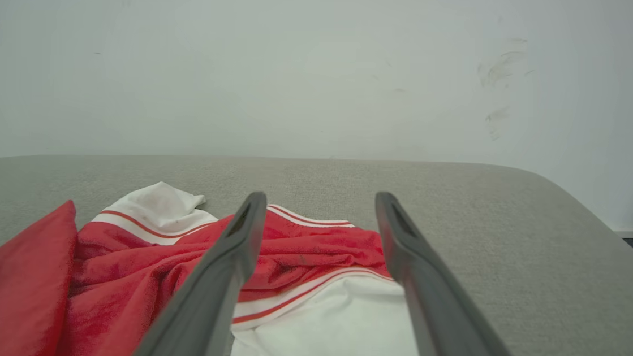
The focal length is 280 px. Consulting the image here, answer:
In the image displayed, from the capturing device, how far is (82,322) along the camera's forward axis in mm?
176

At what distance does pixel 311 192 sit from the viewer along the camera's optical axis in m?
0.35

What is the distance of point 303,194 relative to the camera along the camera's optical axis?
0.35 meters

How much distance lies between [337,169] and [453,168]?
0.594 feet

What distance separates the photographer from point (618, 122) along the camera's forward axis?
561 millimetres

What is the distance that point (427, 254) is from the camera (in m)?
0.08

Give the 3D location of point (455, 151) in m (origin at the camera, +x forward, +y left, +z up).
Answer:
(0.625, -0.319, 0.061)

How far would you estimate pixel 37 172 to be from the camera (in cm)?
43.6

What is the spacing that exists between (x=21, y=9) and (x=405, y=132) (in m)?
0.89

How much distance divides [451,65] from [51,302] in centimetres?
65.4

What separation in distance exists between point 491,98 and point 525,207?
33.0 cm

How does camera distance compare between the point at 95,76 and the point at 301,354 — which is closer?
the point at 301,354

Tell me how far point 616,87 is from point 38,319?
0.92 metres

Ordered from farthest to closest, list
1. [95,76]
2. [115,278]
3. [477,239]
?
[95,76] > [477,239] > [115,278]

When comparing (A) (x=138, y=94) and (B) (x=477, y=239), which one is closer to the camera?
(B) (x=477, y=239)

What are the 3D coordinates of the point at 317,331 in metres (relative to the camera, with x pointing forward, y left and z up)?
(0.194, -0.001, -0.110)

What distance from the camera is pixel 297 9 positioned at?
0.52 m

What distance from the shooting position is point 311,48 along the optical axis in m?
0.55

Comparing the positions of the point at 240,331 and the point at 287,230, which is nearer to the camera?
the point at 240,331

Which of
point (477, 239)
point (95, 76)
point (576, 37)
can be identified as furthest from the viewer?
point (95, 76)

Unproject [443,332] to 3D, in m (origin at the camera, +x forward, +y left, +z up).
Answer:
(0.061, -0.029, -0.036)

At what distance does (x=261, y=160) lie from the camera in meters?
0.45

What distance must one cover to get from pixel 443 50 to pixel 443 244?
1.404 ft
